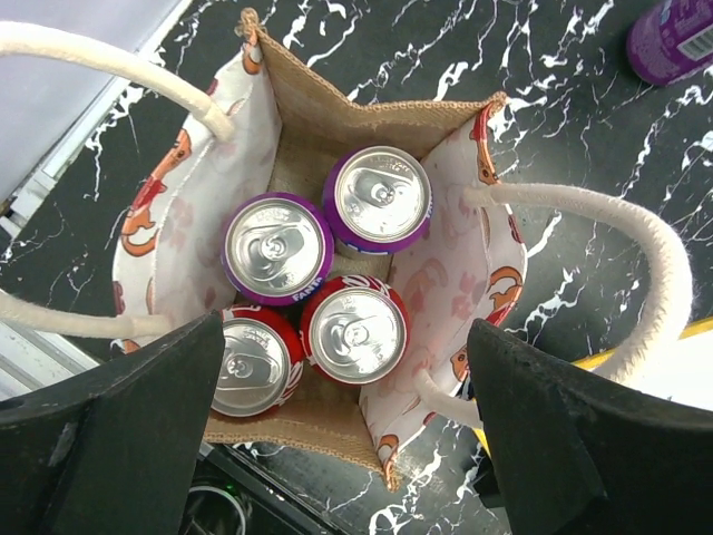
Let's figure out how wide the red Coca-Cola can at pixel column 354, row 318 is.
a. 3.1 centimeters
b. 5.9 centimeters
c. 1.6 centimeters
b.

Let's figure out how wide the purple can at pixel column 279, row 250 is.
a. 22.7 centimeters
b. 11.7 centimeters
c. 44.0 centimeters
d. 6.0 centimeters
d.

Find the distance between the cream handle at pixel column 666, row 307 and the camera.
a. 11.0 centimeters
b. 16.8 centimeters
a.

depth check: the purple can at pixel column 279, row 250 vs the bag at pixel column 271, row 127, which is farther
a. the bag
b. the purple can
a.

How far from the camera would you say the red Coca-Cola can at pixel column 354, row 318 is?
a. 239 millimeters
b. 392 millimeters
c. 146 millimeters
a.

